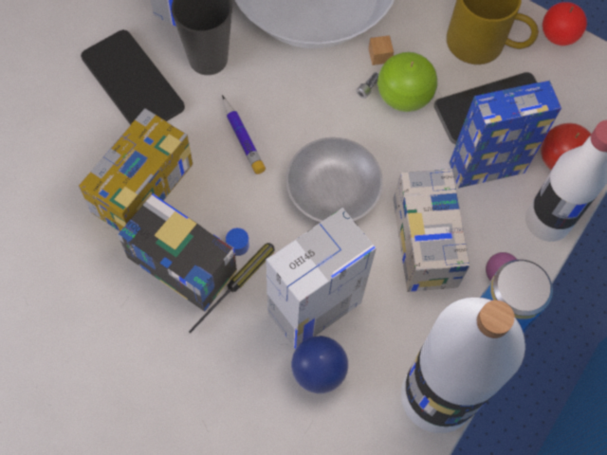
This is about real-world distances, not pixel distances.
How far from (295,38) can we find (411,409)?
21.35 inches

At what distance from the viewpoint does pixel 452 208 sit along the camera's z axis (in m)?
1.068

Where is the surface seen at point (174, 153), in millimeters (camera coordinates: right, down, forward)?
(-157, -91, 1091)

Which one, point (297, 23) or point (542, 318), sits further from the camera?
point (542, 318)

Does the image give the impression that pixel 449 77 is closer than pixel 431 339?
No

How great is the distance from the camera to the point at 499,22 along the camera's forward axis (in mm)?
1153

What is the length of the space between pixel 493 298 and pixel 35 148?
24.40 inches

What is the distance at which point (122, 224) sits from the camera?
1.087m

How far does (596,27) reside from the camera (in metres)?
2.413

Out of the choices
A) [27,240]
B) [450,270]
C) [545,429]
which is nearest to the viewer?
[450,270]

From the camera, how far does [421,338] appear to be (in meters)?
1.083

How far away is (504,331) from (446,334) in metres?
0.073

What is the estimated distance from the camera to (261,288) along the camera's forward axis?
110.3 cm

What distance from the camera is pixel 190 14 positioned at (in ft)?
3.873

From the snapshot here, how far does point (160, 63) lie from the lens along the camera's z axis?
122.9 centimetres

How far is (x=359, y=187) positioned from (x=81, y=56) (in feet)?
1.394

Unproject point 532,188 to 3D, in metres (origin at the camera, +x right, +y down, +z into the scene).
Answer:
(0.300, -0.052, 1.168)
